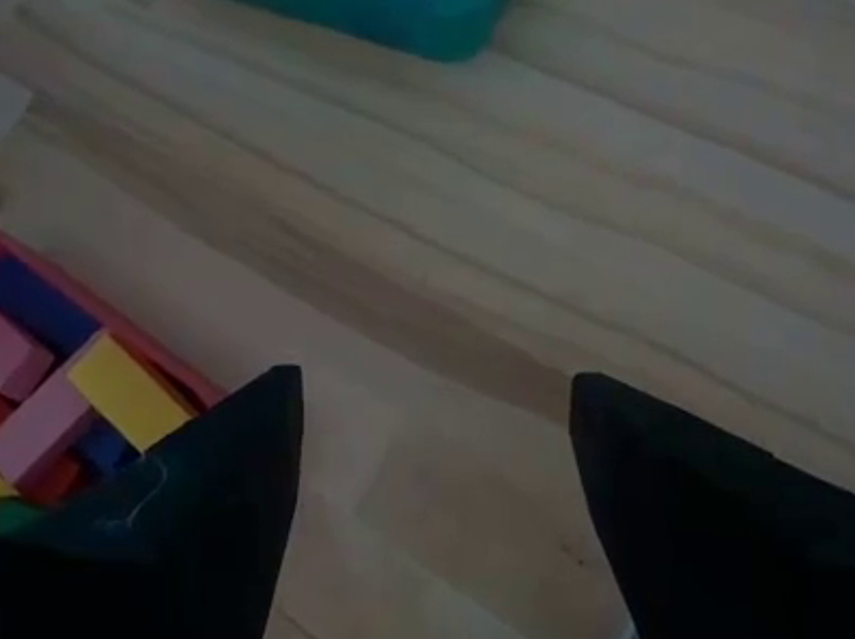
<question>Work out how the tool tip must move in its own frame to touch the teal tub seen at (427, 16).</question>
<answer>9 millimetres to the right / 55 millimetres up / 211 millimetres forward</answer>
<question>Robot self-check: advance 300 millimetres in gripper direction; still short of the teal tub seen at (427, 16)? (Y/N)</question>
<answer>N</answer>
